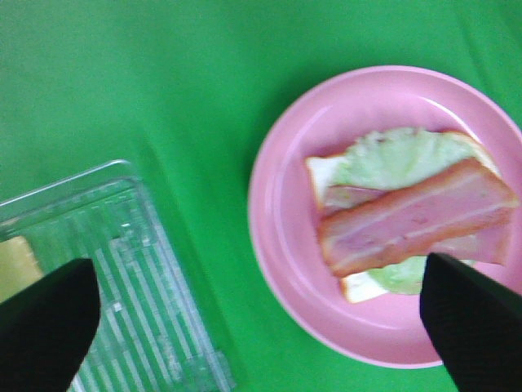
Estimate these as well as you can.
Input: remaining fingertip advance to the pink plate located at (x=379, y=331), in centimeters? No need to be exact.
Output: 14
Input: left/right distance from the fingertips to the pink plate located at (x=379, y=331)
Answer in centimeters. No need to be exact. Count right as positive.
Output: 9
